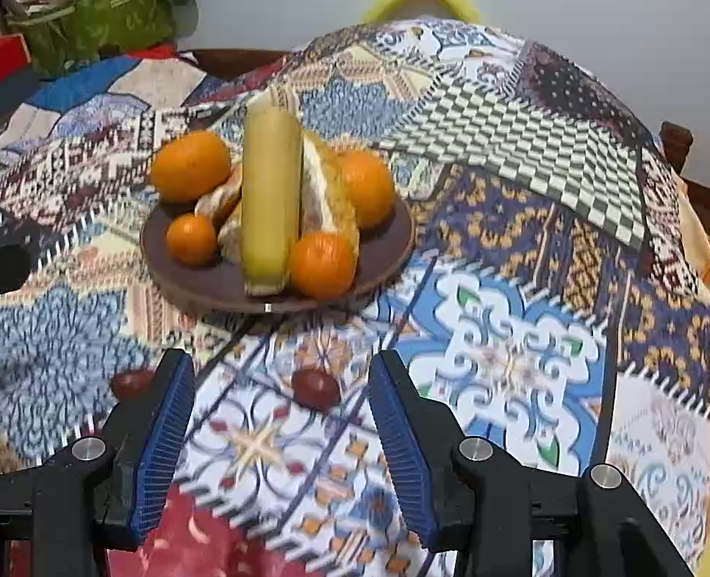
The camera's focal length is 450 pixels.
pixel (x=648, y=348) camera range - 25.9 centimetres
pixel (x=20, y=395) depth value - 21.1 centimetres
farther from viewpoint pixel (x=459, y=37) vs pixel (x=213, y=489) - pixel (x=459, y=37)
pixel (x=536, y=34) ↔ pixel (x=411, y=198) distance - 119.9 centimetres
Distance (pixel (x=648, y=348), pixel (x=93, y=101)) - 106.2 centimetres
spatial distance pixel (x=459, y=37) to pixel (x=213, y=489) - 59.4 centimetres
